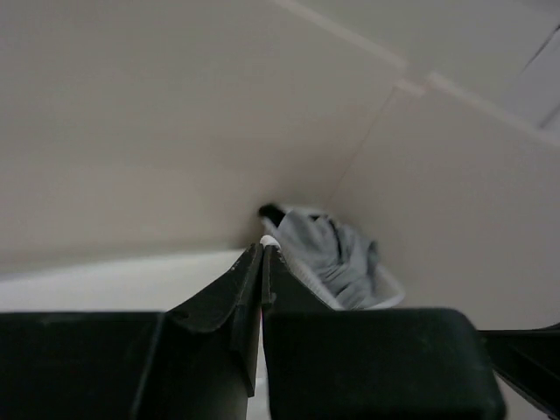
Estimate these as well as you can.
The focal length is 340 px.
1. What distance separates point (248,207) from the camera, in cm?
82.7 cm
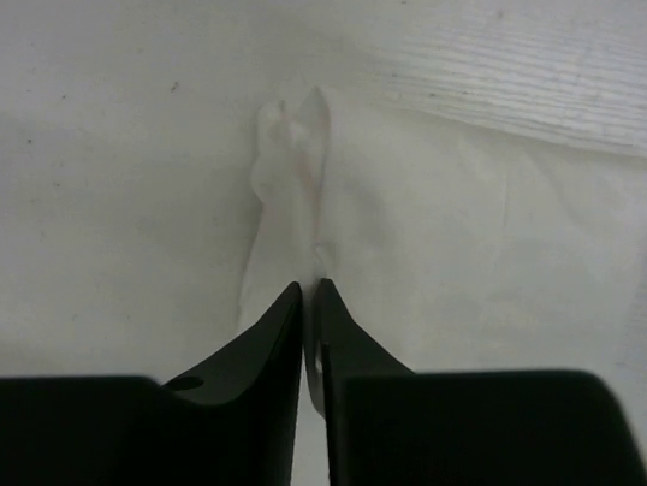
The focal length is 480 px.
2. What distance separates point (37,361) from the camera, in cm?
25.4 cm
